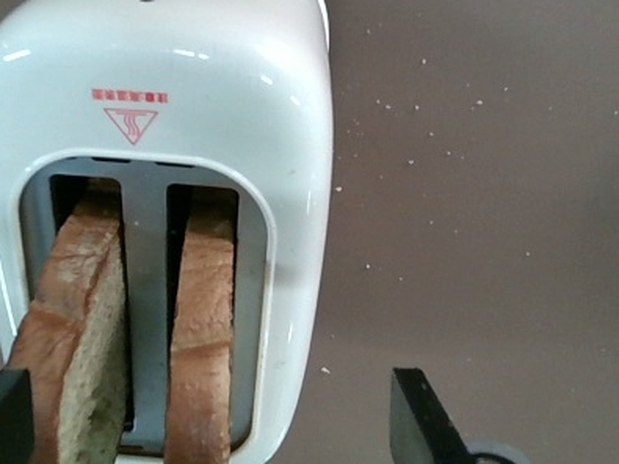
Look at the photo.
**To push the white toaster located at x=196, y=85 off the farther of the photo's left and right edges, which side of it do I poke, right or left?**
left

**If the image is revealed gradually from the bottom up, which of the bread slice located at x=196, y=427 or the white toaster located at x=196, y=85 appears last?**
the white toaster

